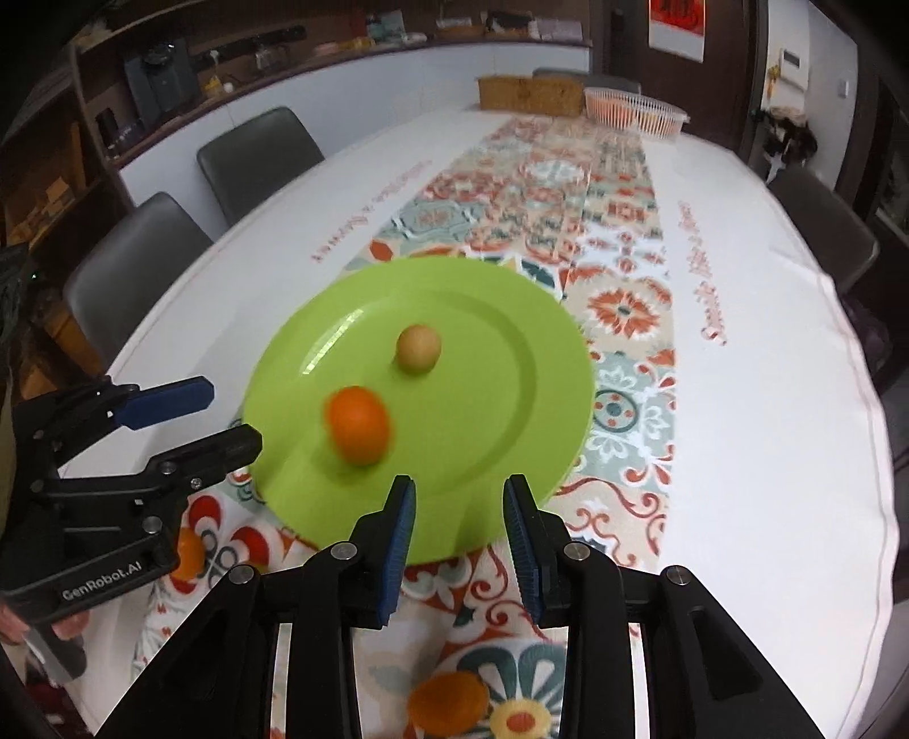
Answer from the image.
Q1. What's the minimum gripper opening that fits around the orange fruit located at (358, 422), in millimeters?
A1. 31 mm

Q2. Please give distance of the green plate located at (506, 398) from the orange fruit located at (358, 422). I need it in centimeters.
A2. 8.8 cm

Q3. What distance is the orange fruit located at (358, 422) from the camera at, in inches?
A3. 6.4 in

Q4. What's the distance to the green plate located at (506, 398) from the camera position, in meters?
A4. 0.205 m

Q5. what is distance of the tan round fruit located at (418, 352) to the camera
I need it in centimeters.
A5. 20.7 cm

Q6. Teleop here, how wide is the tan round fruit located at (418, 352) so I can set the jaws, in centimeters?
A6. 2.7 cm

